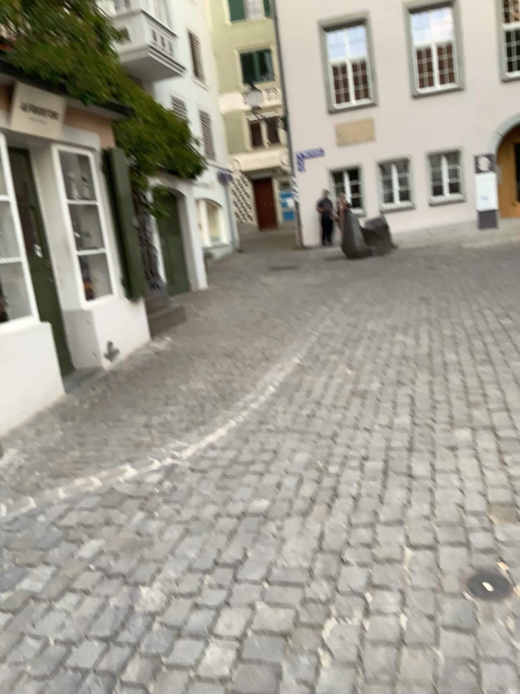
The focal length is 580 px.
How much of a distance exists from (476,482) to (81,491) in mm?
2174

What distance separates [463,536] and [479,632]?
1.76ft

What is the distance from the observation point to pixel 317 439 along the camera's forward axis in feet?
12.1

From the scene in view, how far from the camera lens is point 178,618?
2.18 meters

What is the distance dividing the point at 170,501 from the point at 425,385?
7.47 feet

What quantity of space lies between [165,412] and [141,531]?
5.95 feet

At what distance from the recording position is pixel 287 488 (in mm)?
3086

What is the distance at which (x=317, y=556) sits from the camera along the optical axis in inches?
96.5

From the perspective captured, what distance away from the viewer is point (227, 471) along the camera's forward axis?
11.1 feet

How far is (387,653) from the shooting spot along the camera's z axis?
1.90m

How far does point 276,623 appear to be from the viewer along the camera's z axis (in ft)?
6.86

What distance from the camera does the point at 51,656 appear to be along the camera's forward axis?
81.4 inches

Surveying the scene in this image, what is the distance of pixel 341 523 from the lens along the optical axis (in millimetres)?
2668

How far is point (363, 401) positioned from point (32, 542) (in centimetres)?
242

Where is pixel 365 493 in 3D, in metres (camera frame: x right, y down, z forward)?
(0.53, 0.75, 2.91)

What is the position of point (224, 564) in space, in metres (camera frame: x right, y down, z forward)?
(-0.16, 0.94, 2.48)

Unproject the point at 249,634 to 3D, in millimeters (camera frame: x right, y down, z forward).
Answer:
(-42, 1029, 2057)
